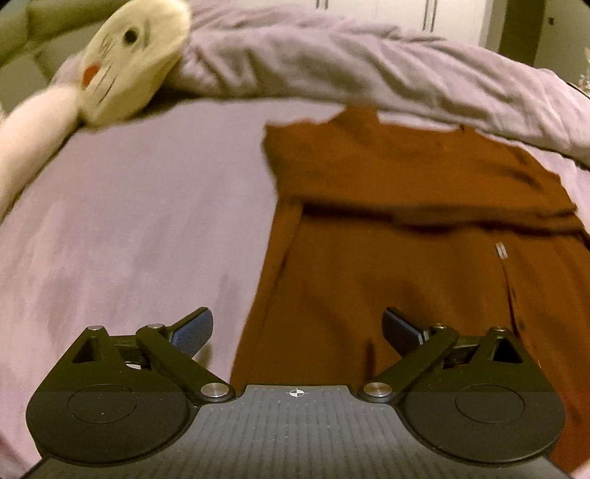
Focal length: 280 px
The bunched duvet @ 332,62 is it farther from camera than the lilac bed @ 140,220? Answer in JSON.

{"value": true}

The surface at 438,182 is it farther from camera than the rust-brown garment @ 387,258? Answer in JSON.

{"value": true}

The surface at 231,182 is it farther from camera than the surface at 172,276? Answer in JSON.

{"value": true}

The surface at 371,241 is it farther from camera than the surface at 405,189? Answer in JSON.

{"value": false}

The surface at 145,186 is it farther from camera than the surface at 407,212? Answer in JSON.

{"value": true}

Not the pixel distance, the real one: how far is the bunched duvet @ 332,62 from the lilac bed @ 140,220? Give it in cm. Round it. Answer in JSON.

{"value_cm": 40}

